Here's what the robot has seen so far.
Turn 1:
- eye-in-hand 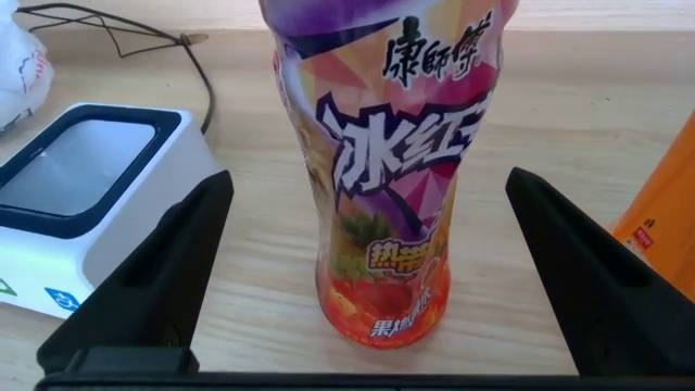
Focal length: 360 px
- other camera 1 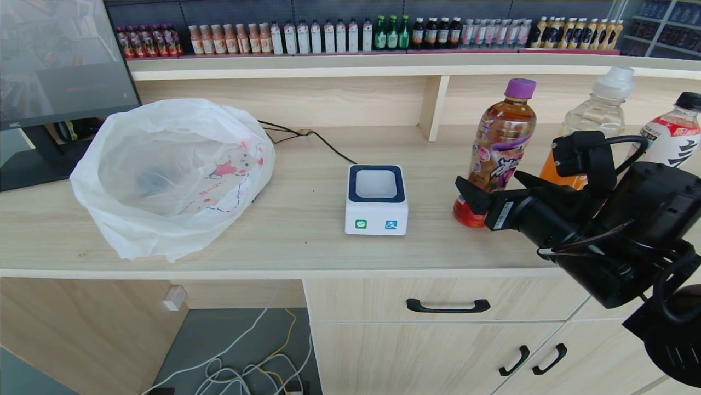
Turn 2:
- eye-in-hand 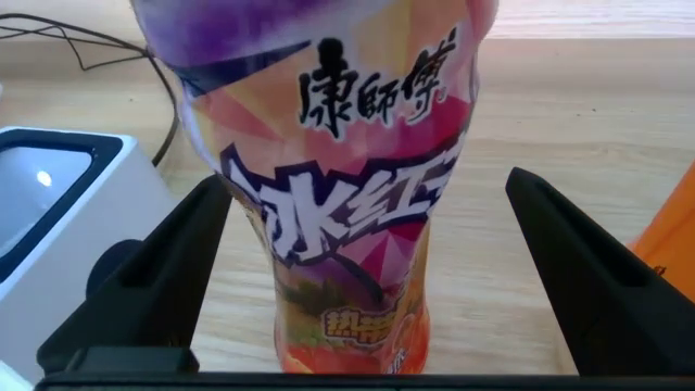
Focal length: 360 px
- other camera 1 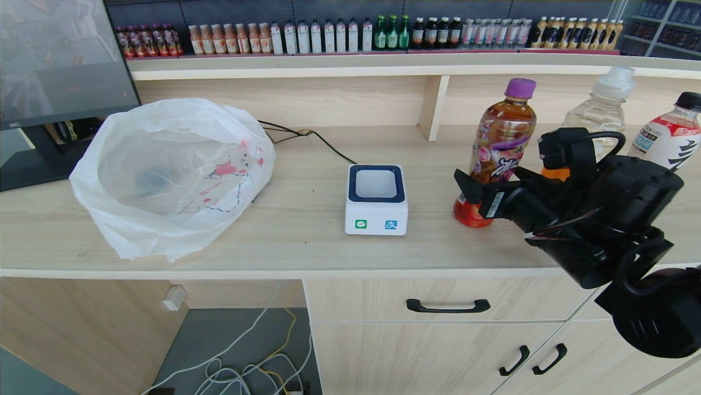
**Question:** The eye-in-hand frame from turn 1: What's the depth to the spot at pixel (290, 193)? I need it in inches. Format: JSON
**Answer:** {"value_in": 10.3}

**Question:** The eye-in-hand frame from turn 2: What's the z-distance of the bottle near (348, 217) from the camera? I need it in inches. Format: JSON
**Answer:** {"value_in": 2.5}

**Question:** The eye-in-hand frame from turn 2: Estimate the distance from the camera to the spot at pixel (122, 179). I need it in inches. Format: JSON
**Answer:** {"value_in": 6.8}

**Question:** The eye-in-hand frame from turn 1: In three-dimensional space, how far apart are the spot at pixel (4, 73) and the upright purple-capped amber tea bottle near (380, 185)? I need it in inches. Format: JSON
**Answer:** {"value_in": 16.9}

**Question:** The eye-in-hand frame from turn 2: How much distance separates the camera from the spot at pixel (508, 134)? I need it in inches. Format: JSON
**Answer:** {"value_in": 11.3}

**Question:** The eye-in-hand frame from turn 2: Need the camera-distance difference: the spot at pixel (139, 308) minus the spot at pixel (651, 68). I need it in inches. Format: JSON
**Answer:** {"value_in": -10.8}

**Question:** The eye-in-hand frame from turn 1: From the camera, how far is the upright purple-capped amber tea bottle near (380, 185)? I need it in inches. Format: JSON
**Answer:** {"value_in": 3.7}

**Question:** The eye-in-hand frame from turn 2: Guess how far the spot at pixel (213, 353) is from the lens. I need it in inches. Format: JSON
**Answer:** {"value_in": 6.9}

